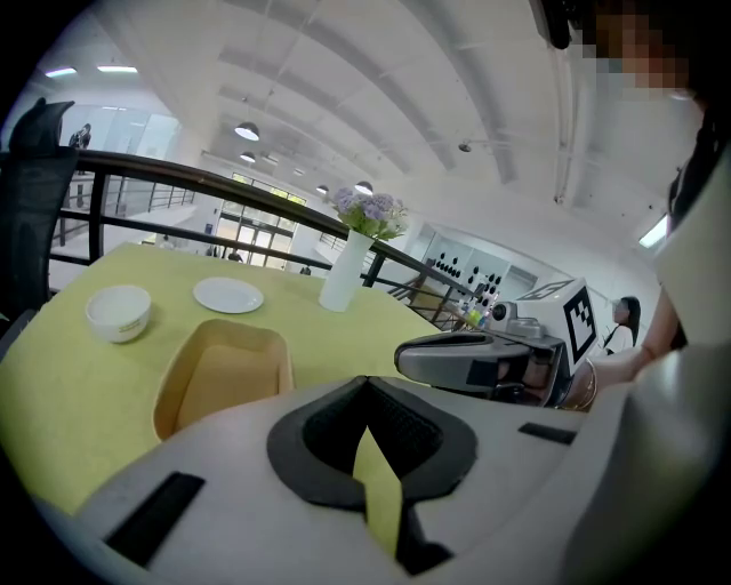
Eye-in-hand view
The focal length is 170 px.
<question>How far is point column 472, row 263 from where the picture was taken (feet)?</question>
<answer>16.2 ft, roughly.</answer>
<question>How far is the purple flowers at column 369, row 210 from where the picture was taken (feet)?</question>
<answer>1.2 ft, roughly.</answer>
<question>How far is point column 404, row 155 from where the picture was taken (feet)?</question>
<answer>12.5 ft, roughly.</answer>
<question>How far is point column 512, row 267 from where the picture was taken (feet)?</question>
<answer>13.6 ft, roughly.</answer>
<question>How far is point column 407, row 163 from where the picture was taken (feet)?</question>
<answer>13.4 ft, roughly.</answer>
